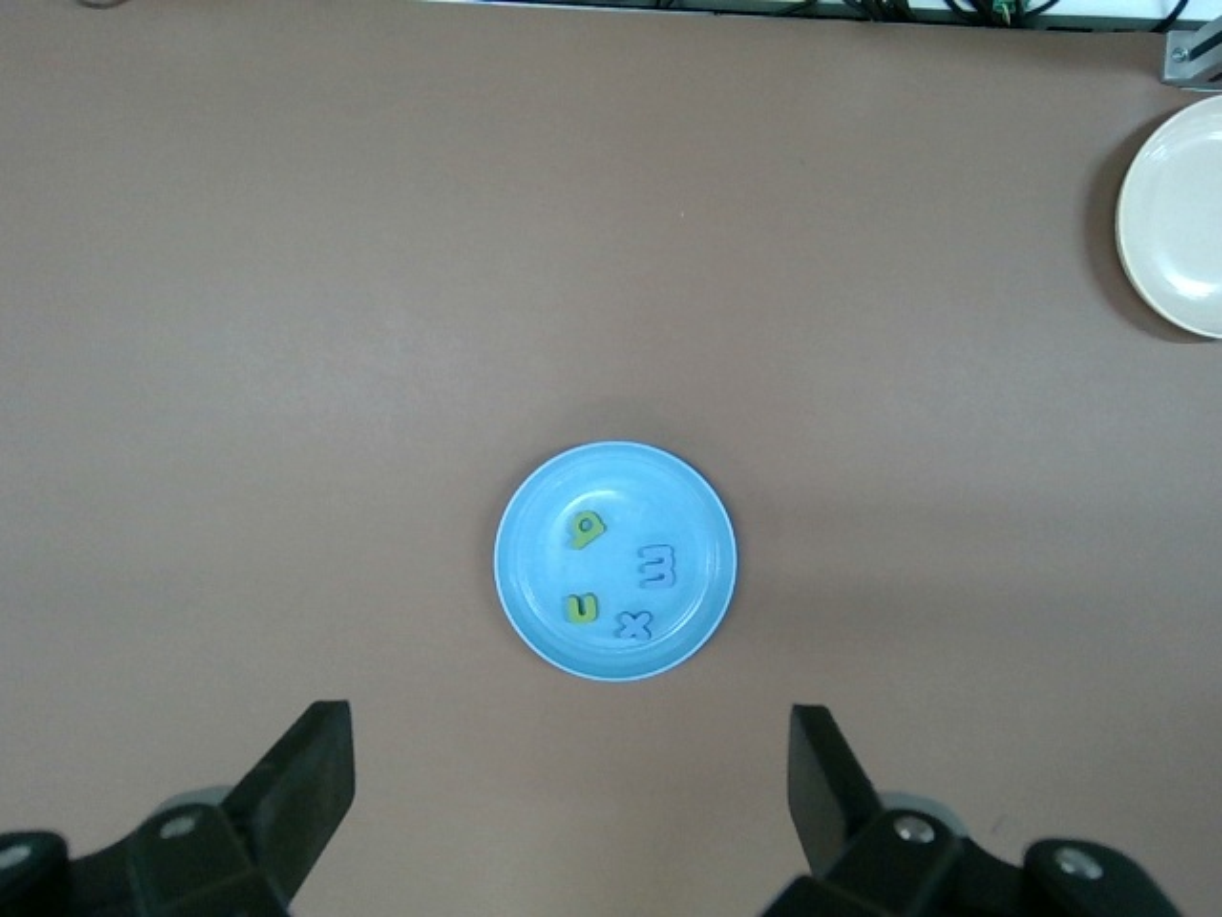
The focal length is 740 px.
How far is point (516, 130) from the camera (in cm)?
61.9
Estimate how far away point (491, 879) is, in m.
0.645
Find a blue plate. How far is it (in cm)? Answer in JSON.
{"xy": [617, 554], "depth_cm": 62.9}
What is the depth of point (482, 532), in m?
0.633
